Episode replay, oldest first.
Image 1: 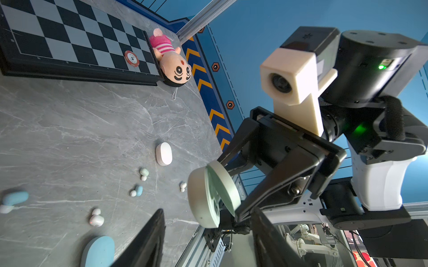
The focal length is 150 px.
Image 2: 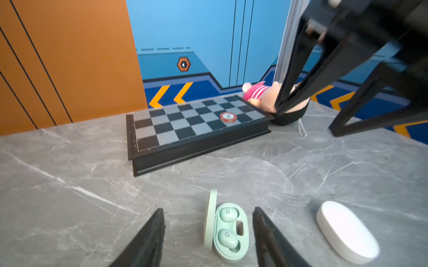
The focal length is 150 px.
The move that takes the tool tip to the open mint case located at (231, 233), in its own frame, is 2.6 centimeters to the right, 7.9 centimeters down and 3.7 centimeters forward.
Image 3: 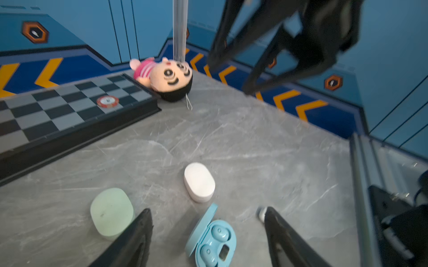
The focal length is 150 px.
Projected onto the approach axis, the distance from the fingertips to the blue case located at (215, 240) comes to 4.3 centimeters.
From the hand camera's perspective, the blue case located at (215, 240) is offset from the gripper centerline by 10.2 centimeters down.
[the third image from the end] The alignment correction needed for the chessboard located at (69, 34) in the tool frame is 25.9 centimeters to the left and 11.3 centimeters up.
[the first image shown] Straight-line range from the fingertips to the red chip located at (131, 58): 42.5 centimeters.
